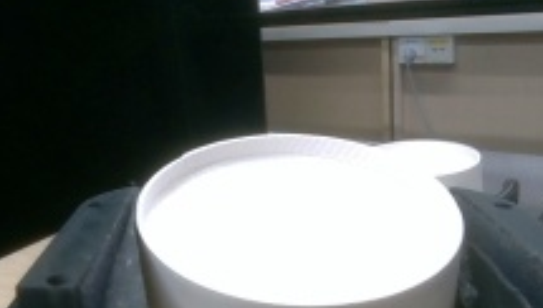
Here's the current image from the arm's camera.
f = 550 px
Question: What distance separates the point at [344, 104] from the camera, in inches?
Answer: Around 74.1 in.

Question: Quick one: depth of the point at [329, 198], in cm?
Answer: Around 9.7 cm.

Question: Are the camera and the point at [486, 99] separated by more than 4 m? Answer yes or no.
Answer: No.

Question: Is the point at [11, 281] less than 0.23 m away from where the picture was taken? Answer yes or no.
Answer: No.

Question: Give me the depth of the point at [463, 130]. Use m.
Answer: Around 1.660 m.

